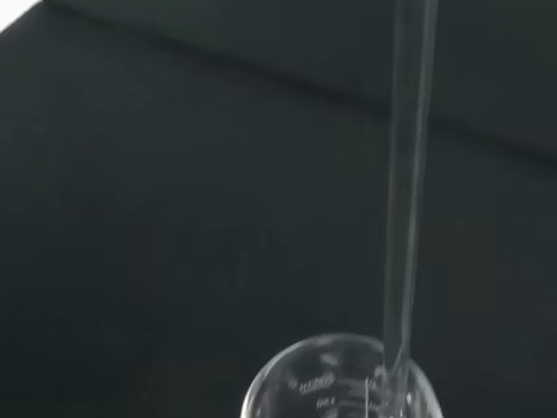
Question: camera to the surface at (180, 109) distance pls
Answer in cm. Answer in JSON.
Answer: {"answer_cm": 55.9}

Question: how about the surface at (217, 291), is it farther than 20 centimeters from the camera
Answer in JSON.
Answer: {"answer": true}

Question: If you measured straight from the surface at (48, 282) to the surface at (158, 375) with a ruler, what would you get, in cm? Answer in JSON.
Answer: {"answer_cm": 8.7}

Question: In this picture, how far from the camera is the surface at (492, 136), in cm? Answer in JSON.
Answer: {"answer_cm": 52.3}

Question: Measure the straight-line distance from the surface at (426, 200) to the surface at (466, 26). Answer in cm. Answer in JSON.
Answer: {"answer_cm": 16.6}

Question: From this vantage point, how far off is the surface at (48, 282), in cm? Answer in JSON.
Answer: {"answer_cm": 47.1}

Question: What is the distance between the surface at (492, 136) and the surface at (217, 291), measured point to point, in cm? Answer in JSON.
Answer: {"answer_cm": 19.2}

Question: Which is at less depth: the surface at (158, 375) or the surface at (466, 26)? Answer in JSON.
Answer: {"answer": "surface at (158, 375)"}

